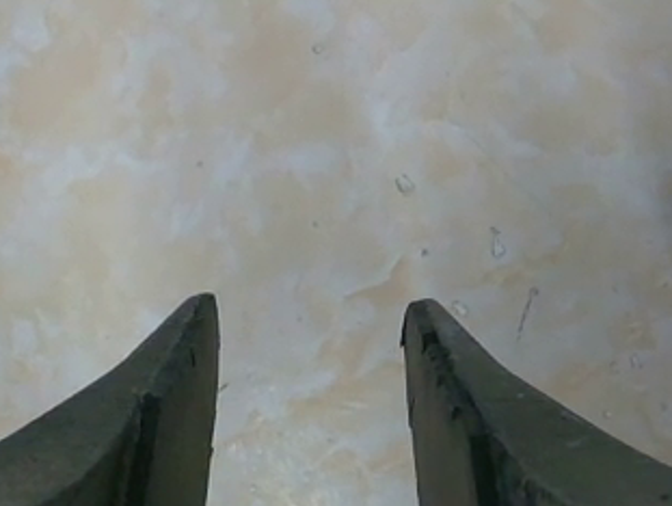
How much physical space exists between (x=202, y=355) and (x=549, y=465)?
0.205ft

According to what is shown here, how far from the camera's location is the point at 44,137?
35.3 cm

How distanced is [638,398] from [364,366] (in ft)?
0.298

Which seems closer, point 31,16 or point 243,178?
point 243,178

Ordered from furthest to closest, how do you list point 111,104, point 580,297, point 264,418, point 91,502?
1. point 111,104
2. point 264,418
3. point 580,297
4. point 91,502

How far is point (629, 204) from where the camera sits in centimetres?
27.2

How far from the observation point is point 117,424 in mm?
91

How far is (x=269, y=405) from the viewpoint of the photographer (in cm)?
31.3

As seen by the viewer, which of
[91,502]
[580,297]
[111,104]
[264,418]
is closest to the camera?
[91,502]

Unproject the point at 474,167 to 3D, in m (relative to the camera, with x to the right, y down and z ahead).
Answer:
(0.047, -0.029, 0.290)

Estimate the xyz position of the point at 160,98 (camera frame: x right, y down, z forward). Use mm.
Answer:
(-70, -62, 334)

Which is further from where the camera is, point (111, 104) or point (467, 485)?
point (111, 104)

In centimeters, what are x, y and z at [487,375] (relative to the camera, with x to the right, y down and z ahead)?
(1.9, 1.6, 11.0)

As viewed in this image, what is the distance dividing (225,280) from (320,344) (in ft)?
0.148

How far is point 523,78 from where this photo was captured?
0.285 metres

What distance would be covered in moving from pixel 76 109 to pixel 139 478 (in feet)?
0.949

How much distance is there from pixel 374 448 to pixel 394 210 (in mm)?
83

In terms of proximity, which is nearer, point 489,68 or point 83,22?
point 489,68

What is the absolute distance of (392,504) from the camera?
295 millimetres

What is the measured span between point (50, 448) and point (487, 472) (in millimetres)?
43

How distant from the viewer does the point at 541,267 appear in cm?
28.1

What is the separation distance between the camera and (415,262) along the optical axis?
0.970ft

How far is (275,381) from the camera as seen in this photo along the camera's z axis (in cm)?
31.2
